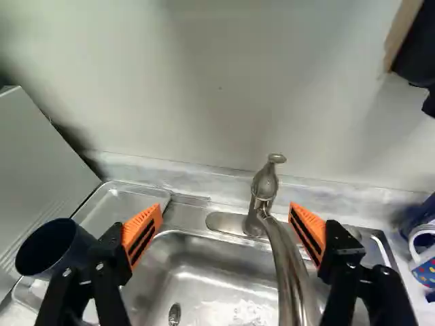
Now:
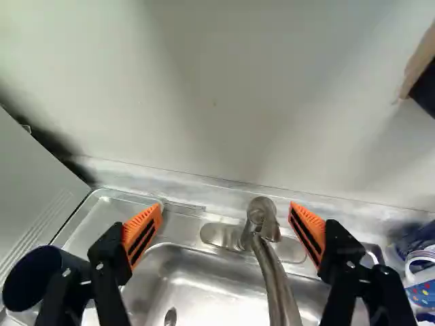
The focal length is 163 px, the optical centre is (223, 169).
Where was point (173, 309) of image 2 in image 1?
[177, 304]
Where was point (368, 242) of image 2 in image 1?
[371, 228]
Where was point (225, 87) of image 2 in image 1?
[230, 71]
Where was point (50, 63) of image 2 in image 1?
[75, 57]
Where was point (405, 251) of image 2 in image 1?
[408, 230]
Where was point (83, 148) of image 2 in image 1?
[98, 142]
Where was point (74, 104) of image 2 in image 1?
[93, 96]
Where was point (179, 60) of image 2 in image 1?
[189, 48]
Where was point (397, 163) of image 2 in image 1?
[390, 139]
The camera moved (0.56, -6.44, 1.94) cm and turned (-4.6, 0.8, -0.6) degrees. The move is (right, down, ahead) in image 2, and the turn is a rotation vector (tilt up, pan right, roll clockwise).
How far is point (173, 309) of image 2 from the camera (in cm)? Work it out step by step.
Match in image 1: (177, 304)
Lens distortion: small
Corrected for the turn = (177, 304) rotated by (4.6, -0.8, 0.6) degrees = (176, 283)
Disparity in y = 283 − 309 = -26 px
Pixels from centre = 283 − 169 = 114 px
Depth = (focal length × move down − pixels from centre × move ahead) / disparity = (163 × (-6.44) − 114 × 1.94) / (-26) = (-1049.72 − 221.16) / (-26) = -1270.88 / (-26) = 48.9 cm
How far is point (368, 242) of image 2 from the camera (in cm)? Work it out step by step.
Match in image 1: (371, 228)
Lens distortion: small
Corrected for the turn = (371, 228) rotated by (4.6, -0.8, 0.6) degrees = (363, 214)
Disparity in y = 214 − 242 = -28 px
Pixels from centre = 214 − 169 = 45 px
Depth = (focal length × move down − pixels from centre × move ahead) / disparity = (163 × (-6.44) − 45 × 1.94) / (-28) = (-1049.72 − 87.3) / (-28) = -1137.02 / (-28) = 40.6 cm
